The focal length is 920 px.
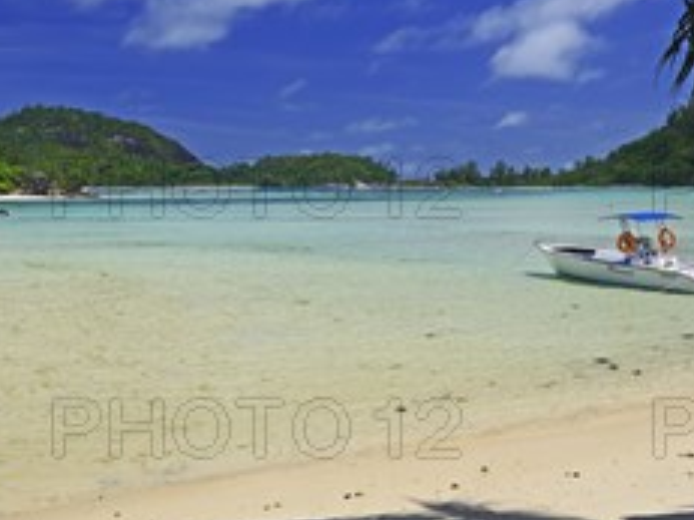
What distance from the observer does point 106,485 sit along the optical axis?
286 inches

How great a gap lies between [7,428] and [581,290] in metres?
15.1

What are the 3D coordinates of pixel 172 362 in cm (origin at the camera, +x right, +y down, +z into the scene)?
(-242, 142, 1273)

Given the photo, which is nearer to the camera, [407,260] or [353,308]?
[353,308]

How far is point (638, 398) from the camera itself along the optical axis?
10045 mm

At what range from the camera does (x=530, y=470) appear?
694 centimetres

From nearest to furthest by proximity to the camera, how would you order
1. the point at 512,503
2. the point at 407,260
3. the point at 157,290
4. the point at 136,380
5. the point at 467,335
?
the point at 512,503, the point at 136,380, the point at 467,335, the point at 157,290, the point at 407,260

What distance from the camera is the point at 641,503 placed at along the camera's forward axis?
19.5 feet

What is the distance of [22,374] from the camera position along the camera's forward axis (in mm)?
11852

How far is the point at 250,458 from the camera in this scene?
805cm

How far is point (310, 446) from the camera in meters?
8.39

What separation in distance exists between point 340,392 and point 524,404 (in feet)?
6.96

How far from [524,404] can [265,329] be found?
6664mm

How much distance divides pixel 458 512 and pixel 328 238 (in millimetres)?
38164

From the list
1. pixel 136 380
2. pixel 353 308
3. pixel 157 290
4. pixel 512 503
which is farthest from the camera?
pixel 157 290

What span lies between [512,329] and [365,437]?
739 cm

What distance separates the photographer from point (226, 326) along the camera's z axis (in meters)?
16.1

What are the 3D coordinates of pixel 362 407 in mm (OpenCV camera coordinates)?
(157, 1578, 9804)

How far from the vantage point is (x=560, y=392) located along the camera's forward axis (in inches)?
411

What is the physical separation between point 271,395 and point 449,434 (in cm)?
272

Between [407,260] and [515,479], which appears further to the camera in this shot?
[407,260]

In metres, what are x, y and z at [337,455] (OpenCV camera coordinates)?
(-0.08, 1.70, 7.96)
